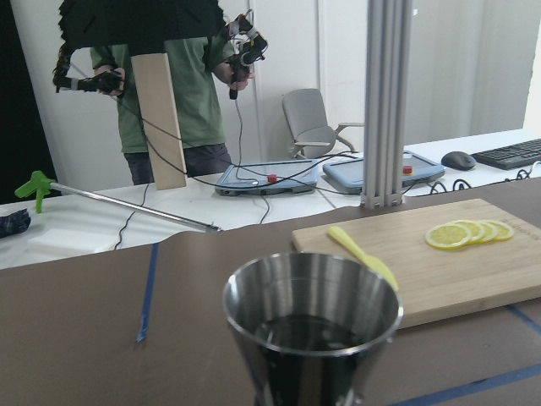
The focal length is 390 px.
farther one between the spot at (x=382, y=183) and the spot at (x=452, y=178): the spot at (x=452, y=178)
camera range to the spot at (x=34, y=218): 43 inches
the spot at (x=162, y=20) or the spot at (x=13, y=309) in front: the spot at (x=13, y=309)
the spot at (x=297, y=213) z-depth: 38 inches
the spot at (x=254, y=250) depth (from camera): 24 inches
Euclidean distance the spot at (x=34, y=218) to the spot at (x=254, y=250): 32 inches
